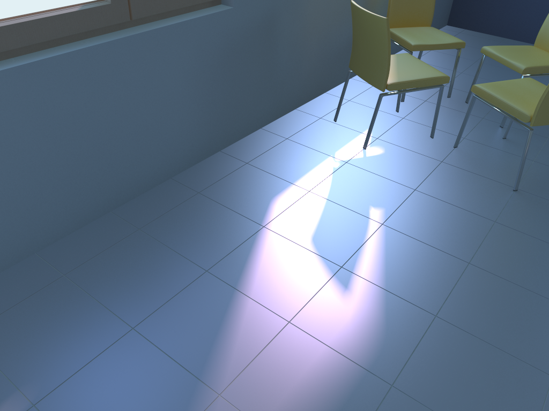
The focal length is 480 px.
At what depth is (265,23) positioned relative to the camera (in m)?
2.43

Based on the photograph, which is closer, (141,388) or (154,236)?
(141,388)

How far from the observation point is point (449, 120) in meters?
2.98

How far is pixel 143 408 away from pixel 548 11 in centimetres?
456

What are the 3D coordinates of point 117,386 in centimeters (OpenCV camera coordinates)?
(-47, 54, 141)

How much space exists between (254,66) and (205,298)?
4.40 feet

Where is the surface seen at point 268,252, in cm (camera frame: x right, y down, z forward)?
(-2, 19, 191)

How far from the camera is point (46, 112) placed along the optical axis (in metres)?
1.66

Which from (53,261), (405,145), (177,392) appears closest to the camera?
(177,392)

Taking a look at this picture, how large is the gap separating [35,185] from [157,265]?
1.74ft

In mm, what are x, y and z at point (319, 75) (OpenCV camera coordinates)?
(294, -844, 3088)

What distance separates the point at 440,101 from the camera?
2.63 meters

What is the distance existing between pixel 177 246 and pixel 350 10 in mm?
2041

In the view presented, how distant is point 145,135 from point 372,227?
1071 millimetres

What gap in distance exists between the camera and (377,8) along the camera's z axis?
3375mm

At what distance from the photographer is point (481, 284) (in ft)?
5.98

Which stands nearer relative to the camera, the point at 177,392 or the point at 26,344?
the point at 177,392

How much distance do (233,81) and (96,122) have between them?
2.64 feet

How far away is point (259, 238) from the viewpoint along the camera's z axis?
1.98 metres

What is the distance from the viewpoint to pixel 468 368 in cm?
152

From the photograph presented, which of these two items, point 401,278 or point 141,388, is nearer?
point 141,388

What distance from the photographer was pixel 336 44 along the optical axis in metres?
3.10

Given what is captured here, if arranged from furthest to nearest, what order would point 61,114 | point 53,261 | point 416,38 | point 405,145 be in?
point 416,38 > point 405,145 > point 53,261 > point 61,114
